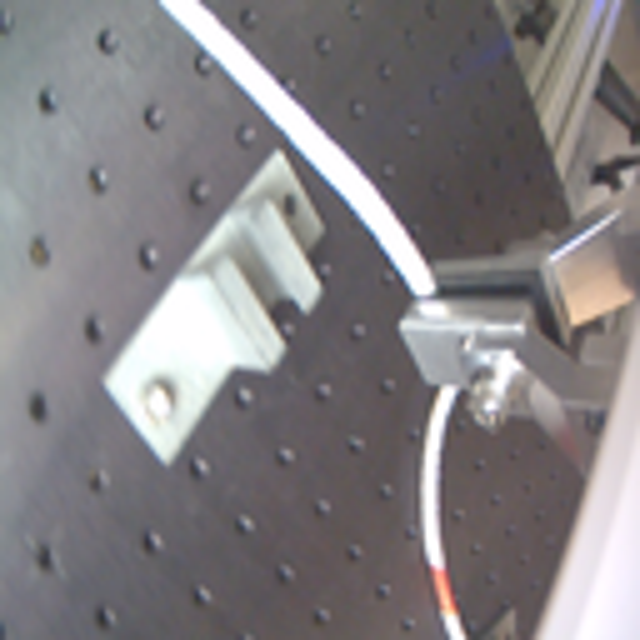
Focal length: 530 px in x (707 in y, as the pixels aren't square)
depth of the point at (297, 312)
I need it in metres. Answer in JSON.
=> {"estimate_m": 0.200}
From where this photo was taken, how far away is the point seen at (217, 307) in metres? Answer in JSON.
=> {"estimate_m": 0.159}
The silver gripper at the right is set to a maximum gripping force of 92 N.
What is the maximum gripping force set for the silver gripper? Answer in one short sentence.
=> It is set to a maximum gripping force of 92 N.
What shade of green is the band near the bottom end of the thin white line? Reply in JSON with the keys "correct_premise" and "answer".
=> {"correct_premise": false, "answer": "The band isn't green; it is orange-red."}
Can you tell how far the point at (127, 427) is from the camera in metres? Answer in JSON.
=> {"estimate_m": 0.161}
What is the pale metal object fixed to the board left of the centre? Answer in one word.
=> Bracket
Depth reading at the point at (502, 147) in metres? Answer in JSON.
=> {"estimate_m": 0.283}
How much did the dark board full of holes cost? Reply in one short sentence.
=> I can't tell its price from the photo.
